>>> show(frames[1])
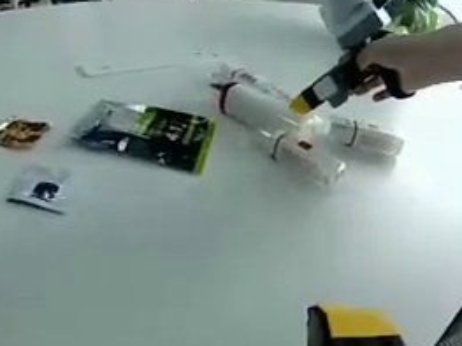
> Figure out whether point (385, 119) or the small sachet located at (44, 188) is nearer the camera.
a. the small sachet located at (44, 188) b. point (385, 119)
a
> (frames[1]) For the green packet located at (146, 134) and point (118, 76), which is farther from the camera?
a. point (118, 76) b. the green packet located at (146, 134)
a
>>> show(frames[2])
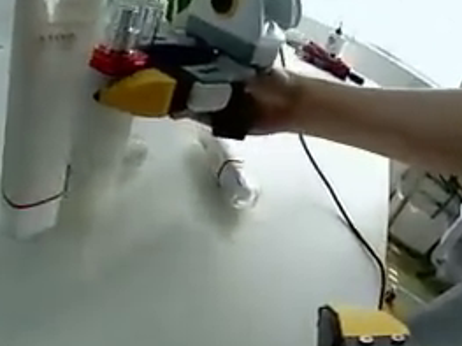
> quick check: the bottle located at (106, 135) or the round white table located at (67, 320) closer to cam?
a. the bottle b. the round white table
b
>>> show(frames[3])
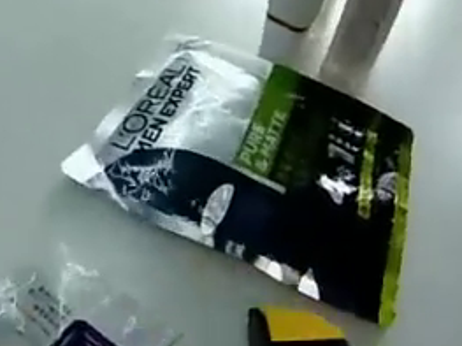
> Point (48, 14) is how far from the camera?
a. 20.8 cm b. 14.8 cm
a
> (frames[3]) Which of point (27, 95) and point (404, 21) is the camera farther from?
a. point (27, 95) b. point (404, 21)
b
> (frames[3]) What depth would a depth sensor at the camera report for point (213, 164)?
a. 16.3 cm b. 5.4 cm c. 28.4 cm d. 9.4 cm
a
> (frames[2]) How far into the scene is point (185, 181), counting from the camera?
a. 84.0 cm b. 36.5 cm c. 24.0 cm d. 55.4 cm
b
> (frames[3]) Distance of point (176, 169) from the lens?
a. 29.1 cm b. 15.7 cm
b
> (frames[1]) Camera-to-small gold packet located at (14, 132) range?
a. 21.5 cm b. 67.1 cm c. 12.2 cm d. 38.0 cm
d
